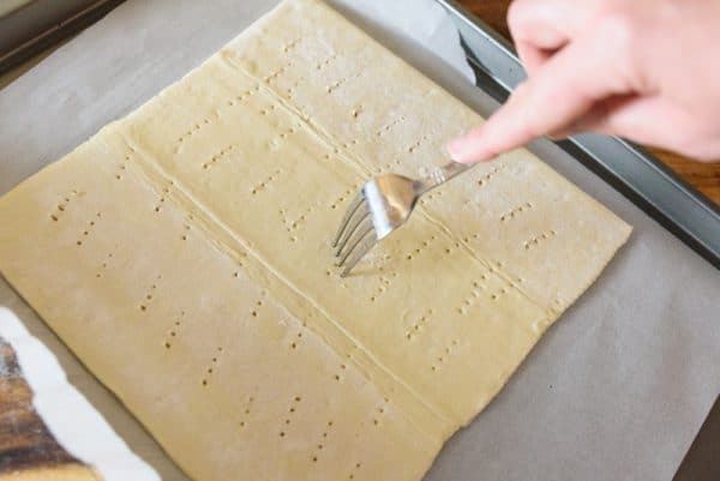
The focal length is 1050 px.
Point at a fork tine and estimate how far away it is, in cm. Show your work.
Position in the image: (348, 216)
Edges: (333, 246), (361, 191)
Size in pixels = sqrt((361 - 333)**2 + (246 - 191)**2) = 62 px
Physical size ~ 3.3 cm
Distance from the camera = focal length * physical size / size in pixels = 1050 * 3.3 / 62 = 55.9 cm
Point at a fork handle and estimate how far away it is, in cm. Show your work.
Position in the image: (441, 176)
Edges: (415, 188), (473, 164)
Size in pixels = sqrt((473 - 415)**2 + (188 - 164)**2) = 63 px
Physical size ~ 3.1 cm
Distance from the camera = focal length * physical size / size in pixels = 1050 * 3.1 / 63 = 51.7 cm
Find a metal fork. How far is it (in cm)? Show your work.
Position in the image: (383, 211)
Edges: (335, 251), (456, 162)
Size in pixels = sqrt((456 - 335)**2 + (251 - 162)**2) = 150 px
Physical size ~ 8.0 cm
Distance from the camera = focal length * physical size / size in pixels = 1050 * 8.0 / 150 = 56.0 cm
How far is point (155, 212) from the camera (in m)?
0.582
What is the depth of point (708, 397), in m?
0.575
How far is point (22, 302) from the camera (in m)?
0.552
